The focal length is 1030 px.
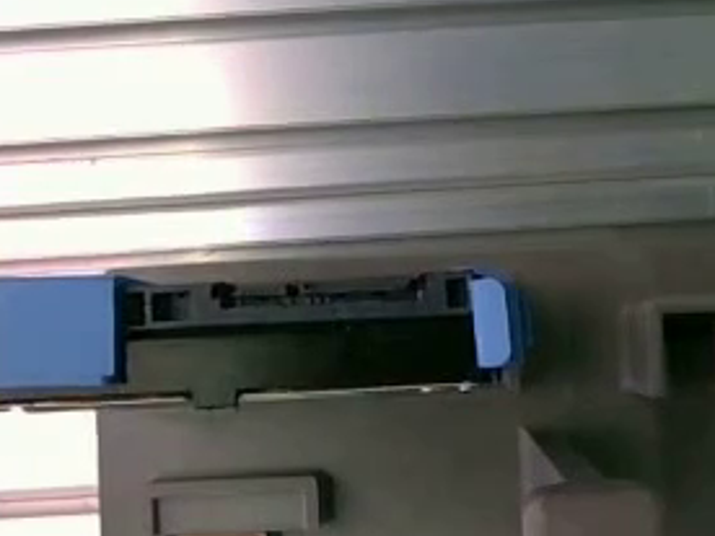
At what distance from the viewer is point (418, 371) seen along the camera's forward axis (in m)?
0.192

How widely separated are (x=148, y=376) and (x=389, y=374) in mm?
46

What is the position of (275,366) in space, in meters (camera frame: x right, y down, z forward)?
(-0.015, 0.019, 0.196)

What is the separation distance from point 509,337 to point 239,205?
0.191m

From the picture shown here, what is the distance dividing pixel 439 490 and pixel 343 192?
10.6 centimetres

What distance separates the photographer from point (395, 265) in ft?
1.135

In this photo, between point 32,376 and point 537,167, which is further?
point 537,167

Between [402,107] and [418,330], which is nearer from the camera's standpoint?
[418,330]

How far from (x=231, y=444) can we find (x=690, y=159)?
7.16 inches

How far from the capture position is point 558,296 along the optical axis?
339 mm

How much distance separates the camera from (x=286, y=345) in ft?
0.644

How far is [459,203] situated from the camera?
1.146ft

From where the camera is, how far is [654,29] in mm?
345

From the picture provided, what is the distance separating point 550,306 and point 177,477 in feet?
0.446

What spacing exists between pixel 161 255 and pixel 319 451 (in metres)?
0.086

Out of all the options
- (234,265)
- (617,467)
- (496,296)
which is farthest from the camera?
(234,265)

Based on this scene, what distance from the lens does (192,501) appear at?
13.30 inches

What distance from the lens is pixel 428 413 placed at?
13.34 inches

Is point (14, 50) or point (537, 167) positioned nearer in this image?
point (537, 167)

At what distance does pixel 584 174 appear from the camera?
345 millimetres

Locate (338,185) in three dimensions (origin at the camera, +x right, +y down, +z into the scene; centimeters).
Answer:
(-0.6, -2.8, 35.4)

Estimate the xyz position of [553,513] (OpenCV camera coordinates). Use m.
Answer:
(0.039, 0.049, 0.199)

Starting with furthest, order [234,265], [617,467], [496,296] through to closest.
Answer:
1. [234,265]
2. [617,467]
3. [496,296]
